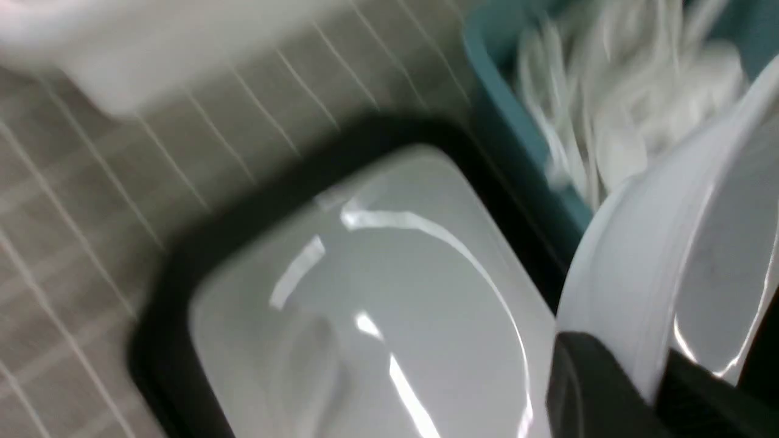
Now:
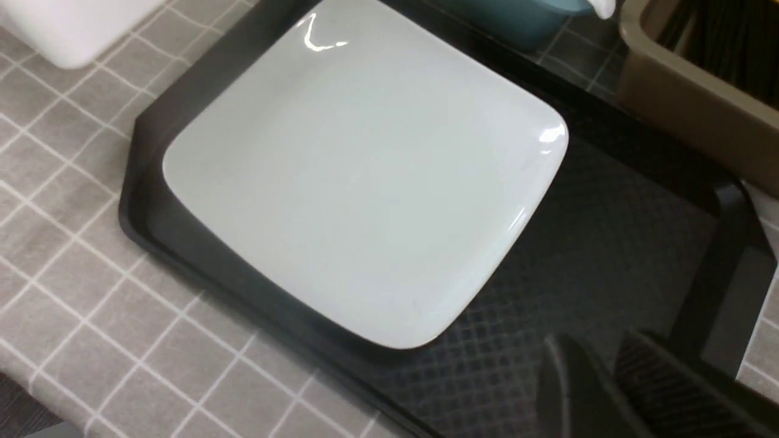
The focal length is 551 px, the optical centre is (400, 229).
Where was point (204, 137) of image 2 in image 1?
[244, 275]
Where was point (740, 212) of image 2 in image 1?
out of view
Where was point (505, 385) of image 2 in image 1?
out of view
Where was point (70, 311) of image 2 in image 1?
[44, 435]
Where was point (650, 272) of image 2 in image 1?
out of view
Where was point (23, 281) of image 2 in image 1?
[3, 378]
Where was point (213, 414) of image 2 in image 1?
out of view
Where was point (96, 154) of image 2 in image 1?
[121, 248]
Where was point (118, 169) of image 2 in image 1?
[141, 274]
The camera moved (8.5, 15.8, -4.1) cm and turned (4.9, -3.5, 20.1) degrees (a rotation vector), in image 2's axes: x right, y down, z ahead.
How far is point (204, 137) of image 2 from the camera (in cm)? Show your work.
In image 1: (244, 275)
Lens distortion: small
With the camera's turn undone = (244, 275) rotated by (-4.9, 3.5, -20.1) degrees = (310, 366)
Disparity in y = 366 - 137 = 229 px
Pixels from centre = 366 - 229 = 137 px
Depth = (focal length * move down - pixels from centre * move ahead) / disparity = (551 * 15.8 - 137 * (-4.1)) / 229 = (8705.8 - (-561.7)) / 229 = 9267.5 / 229 = 40.5 cm
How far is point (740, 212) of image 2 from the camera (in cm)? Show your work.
In image 1: out of view, so can't triangulate
Depth ~ 42.0 cm
